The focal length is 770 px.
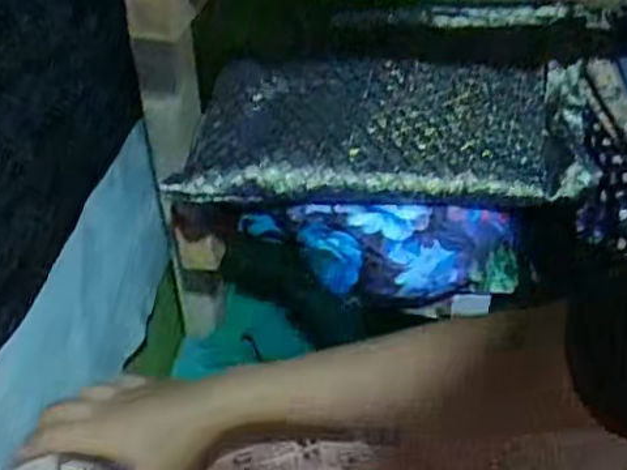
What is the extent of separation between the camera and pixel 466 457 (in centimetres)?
50.3

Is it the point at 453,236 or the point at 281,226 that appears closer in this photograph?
the point at 453,236

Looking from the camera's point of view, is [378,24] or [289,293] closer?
[378,24]

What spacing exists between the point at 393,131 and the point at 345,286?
0.14m

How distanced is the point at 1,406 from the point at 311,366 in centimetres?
46.0

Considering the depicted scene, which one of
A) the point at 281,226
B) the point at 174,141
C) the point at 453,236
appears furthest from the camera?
the point at 174,141

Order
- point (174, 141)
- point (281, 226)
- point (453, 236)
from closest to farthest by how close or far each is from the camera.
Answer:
point (453, 236)
point (281, 226)
point (174, 141)

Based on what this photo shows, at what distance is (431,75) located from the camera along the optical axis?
0.67 m

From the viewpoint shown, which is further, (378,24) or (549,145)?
(378,24)

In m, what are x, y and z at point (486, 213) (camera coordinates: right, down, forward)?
(0.138, -0.017, 0.606)

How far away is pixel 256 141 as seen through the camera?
0.65 meters

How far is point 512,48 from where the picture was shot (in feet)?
2.22

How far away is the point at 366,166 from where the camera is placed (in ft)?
2.04

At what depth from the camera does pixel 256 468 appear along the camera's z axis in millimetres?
539

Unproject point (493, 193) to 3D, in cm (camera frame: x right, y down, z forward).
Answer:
(14.1, -3.2, 59.9)

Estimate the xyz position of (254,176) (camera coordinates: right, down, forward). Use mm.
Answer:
(-48, -47, 628)

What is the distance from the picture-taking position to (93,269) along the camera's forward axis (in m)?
0.84

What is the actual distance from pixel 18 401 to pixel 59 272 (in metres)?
0.14

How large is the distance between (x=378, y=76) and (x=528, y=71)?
0.432 feet

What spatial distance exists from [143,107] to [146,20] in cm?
12.7

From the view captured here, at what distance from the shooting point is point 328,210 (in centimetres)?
62.7

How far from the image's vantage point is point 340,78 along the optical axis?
674mm

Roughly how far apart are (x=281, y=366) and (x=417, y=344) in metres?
0.09
